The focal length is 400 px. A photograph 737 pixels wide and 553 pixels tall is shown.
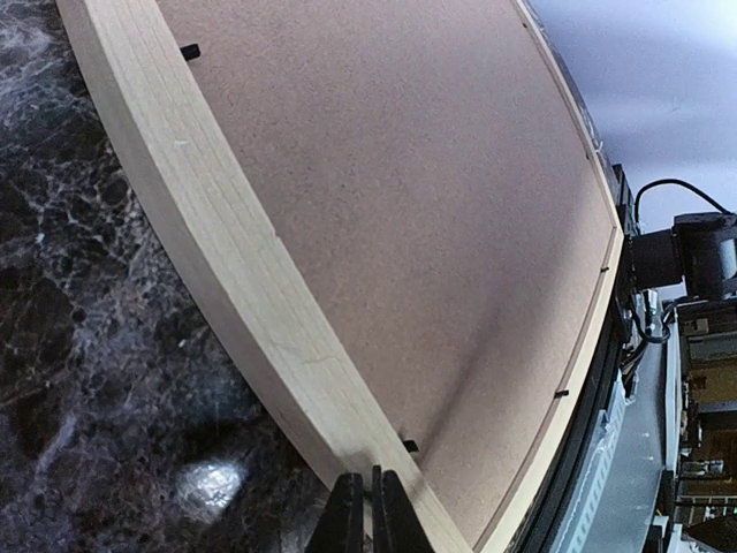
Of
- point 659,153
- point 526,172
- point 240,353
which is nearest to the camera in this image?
point 240,353

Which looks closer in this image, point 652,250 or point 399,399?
point 399,399

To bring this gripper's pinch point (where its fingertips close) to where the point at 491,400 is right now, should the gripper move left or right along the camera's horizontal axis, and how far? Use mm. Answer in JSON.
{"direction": "right", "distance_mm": 51}

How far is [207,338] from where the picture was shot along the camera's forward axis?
0.326 ft

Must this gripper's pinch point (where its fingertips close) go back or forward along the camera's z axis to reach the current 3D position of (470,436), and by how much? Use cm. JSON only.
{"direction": "forward", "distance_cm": 4.4}

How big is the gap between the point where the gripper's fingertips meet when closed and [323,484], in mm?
27

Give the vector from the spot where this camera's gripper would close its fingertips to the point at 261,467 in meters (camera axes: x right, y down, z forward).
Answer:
(-0.030, 0.000, 0.009)

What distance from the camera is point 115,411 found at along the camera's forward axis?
8.0cm

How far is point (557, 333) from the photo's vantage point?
195 millimetres

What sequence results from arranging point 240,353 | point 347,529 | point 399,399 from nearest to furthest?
point 347,529 → point 240,353 → point 399,399

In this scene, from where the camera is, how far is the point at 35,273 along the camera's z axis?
0.072 metres

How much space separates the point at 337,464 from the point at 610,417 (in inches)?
12.26

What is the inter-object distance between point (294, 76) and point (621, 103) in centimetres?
54.1

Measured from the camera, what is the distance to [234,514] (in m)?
0.093

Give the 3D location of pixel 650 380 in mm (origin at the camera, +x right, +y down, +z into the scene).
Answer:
(411, 144, 438)

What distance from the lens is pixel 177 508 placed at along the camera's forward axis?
0.276ft

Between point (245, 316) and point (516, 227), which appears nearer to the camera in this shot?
point (245, 316)

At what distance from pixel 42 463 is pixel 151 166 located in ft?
0.246

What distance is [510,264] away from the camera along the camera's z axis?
172 millimetres

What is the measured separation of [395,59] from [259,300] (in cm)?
11.5

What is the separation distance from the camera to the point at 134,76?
0.073 m

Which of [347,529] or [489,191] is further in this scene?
[489,191]

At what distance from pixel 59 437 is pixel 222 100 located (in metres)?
0.094

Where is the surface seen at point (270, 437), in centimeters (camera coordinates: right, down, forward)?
(-2.5, 4.6, 10.5)

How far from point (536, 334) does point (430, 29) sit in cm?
16.0

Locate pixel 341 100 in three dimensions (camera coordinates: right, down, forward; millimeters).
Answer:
(-6, -58, 121)

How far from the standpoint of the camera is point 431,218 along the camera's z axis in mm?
140
